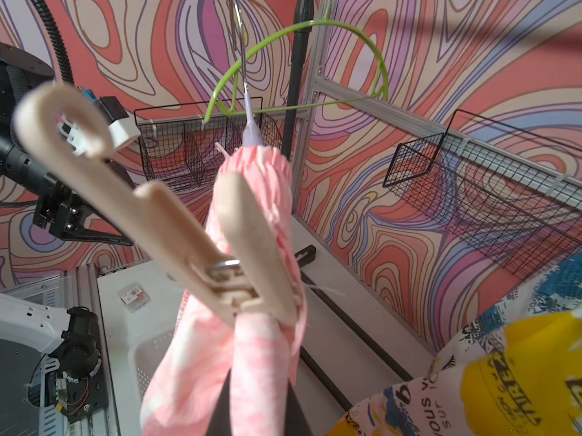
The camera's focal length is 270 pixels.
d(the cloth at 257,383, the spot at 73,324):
23.0 inches.
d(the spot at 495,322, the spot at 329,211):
24.0 inches.
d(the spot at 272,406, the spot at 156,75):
28.4 inches.
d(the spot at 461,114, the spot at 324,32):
16.8 inches.
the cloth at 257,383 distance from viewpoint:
2.6 inches.
